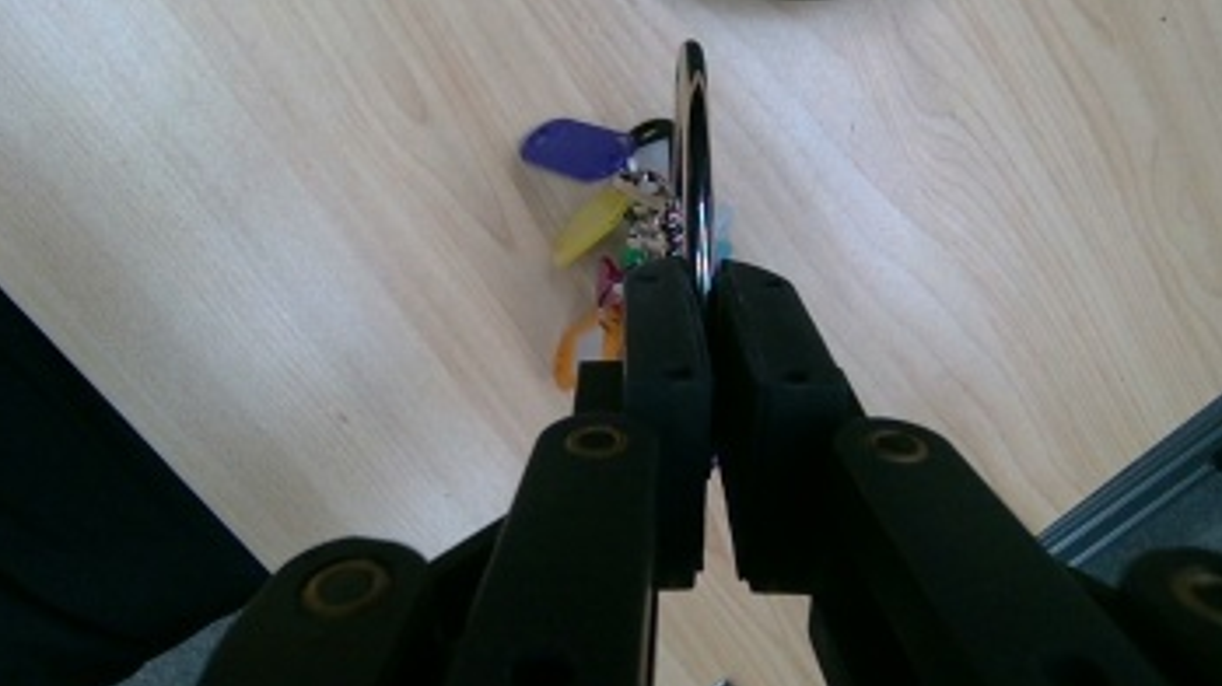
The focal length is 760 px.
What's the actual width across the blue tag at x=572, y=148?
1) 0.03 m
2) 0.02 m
2)
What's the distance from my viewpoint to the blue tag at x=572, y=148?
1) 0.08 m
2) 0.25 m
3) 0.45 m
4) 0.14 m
2)
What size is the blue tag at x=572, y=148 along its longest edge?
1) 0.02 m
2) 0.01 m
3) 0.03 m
3)
